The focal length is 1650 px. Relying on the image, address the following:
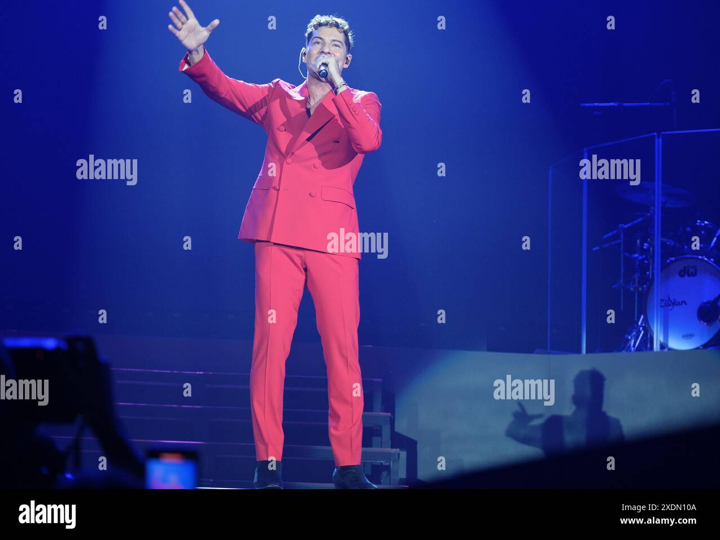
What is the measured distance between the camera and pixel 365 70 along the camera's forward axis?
32.7 feet

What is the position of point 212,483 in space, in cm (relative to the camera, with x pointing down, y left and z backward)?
(95, 66, -734)

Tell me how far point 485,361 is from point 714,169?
3.77 metres

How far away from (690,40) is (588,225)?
1.28 meters

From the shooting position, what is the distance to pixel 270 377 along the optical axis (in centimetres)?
666

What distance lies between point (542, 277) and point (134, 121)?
2.66 meters

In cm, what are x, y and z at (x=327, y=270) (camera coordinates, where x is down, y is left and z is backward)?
(0, 13, -682)

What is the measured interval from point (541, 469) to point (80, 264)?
4.49 meters

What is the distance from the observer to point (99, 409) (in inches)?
309

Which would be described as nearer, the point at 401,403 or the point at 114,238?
the point at 401,403

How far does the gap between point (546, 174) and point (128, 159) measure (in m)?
2.72

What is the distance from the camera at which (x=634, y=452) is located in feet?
26.0

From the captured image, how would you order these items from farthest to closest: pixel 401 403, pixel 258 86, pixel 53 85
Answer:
pixel 53 85 > pixel 401 403 > pixel 258 86

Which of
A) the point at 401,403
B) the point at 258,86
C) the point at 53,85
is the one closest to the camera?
the point at 258,86

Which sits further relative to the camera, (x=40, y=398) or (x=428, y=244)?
(x=428, y=244)

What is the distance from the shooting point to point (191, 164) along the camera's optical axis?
11.2 meters

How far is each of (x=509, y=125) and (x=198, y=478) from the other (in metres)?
3.60

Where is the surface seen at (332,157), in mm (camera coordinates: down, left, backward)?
(-478, 115, -6996)

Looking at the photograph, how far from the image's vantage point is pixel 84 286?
1073cm

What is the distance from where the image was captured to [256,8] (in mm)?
9890

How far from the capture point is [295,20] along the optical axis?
951 cm

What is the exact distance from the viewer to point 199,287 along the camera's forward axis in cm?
1123

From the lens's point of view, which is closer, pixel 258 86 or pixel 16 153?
pixel 258 86
